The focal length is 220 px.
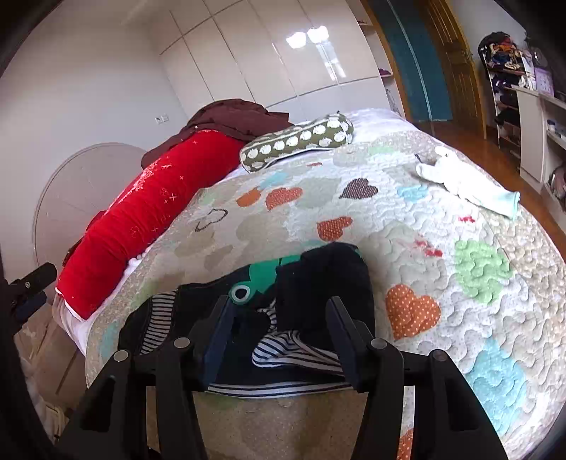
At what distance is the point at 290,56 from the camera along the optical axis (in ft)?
4.836

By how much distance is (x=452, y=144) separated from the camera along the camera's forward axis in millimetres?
1436

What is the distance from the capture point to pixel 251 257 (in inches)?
13.43

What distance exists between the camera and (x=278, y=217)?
1.339 ft

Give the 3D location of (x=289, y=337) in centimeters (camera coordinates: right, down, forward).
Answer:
(0.9, 8.0, 17.5)

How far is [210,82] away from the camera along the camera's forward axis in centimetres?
178.3

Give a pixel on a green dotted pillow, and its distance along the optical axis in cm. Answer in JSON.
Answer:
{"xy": [297, 142], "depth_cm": 65.4}

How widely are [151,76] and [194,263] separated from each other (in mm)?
2506

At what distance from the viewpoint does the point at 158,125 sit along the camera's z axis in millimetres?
1713

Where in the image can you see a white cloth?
(463, 184)

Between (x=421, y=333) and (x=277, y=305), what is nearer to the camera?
(x=421, y=333)

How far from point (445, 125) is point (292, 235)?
9.926 feet

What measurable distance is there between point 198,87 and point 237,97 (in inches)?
19.72

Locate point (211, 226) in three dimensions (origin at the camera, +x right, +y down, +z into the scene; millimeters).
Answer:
(-167, -43, 515)

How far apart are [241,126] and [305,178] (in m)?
0.587

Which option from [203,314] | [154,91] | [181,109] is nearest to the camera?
[203,314]

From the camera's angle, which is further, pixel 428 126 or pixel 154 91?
pixel 428 126

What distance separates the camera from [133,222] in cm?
55.9

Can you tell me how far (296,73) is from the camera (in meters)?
1.584
